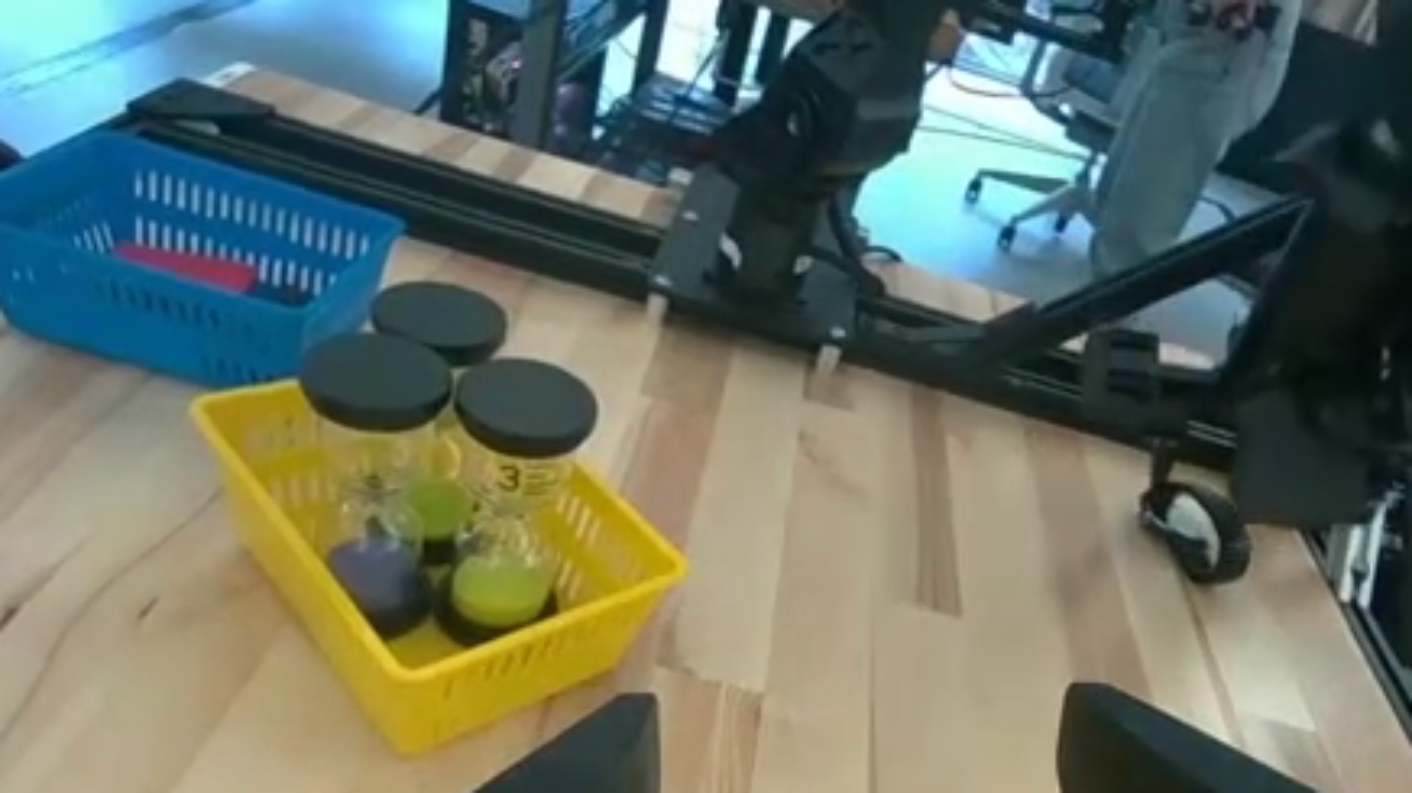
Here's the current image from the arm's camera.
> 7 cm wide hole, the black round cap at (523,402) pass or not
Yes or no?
Yes.
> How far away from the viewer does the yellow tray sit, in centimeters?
31.8 cm.
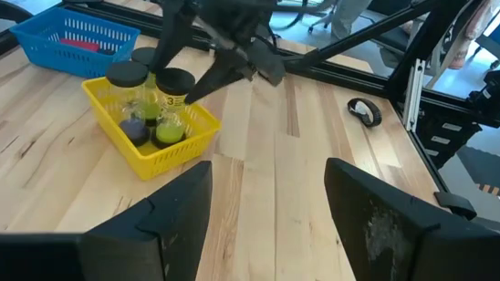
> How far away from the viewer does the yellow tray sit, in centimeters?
31.7 cm.
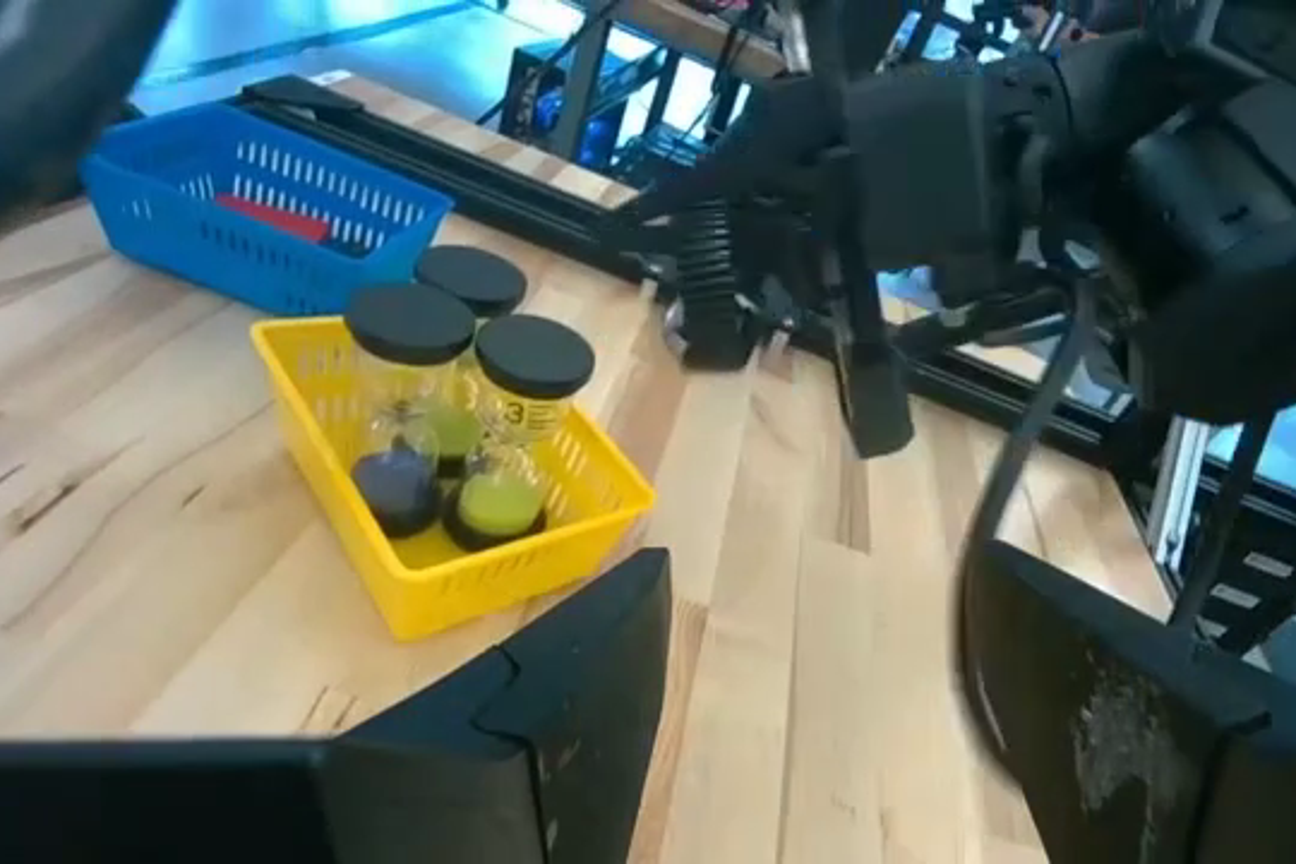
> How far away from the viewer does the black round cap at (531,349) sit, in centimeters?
30.5 cm.
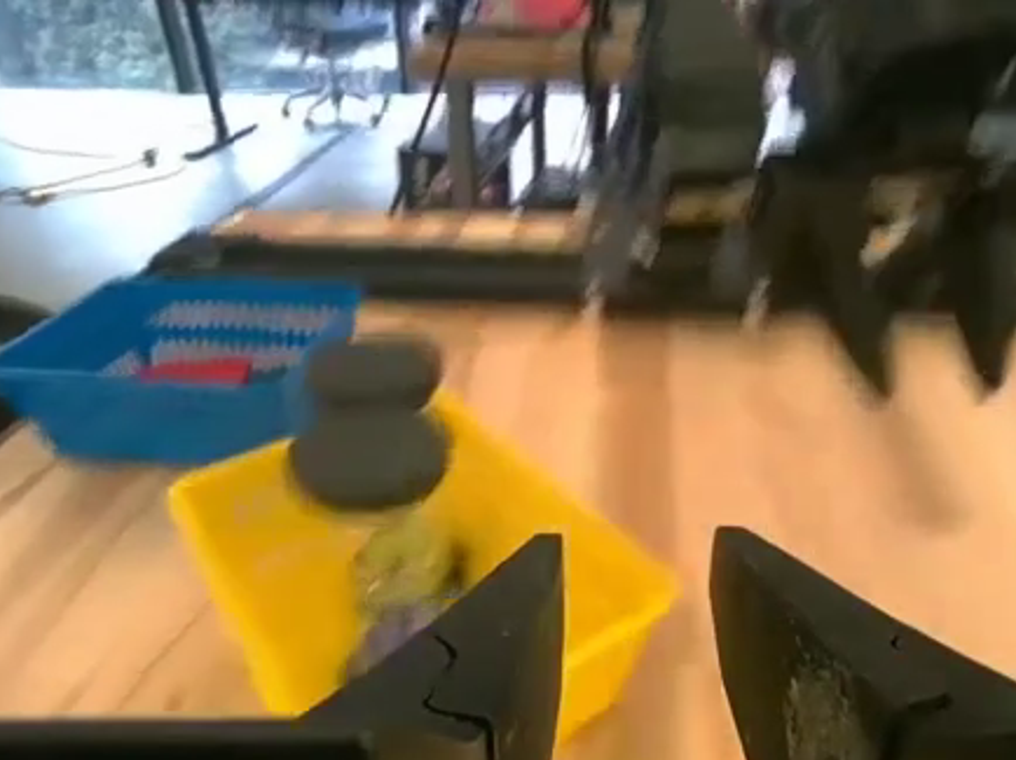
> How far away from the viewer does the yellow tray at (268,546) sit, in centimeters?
29.1 cm.
